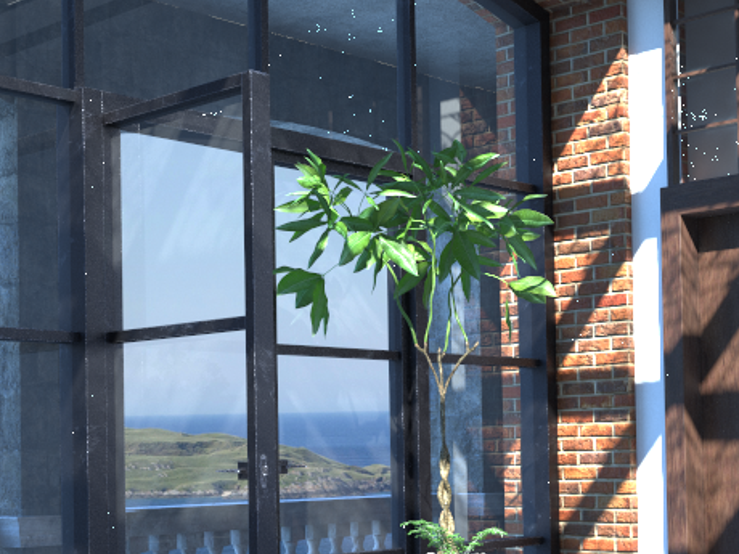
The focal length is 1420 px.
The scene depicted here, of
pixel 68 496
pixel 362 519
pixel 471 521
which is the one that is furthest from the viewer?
pixel 471 521

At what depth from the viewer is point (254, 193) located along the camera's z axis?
14.4 ft

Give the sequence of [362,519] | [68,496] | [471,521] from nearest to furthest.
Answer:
[68,496]
[362,519]
[471,521]

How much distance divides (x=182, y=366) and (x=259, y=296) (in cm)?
44

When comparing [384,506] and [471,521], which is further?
[471,521]

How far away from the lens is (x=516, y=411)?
260 inches

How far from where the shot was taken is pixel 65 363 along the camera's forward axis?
15.8 feet

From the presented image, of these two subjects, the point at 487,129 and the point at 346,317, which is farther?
the point at 487,129

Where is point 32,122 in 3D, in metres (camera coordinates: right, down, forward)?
(-1.13, -0.51, 4.83)

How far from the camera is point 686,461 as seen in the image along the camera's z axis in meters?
6.18

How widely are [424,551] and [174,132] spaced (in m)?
2.20

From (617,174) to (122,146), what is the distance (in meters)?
2.59

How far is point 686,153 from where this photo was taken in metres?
6.36

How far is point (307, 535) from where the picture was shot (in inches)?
219

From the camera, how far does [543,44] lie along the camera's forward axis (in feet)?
22.6

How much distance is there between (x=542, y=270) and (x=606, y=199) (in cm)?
44

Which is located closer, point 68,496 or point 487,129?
point 68,496

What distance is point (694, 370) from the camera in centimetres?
629

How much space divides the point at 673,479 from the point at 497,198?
65.9 inches

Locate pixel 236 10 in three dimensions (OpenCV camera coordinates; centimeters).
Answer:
(-51, -101, 556)

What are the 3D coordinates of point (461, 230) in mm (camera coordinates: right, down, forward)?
(359, -177, 5584)

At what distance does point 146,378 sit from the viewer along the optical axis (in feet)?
15.5

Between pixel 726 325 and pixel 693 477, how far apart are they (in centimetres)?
68
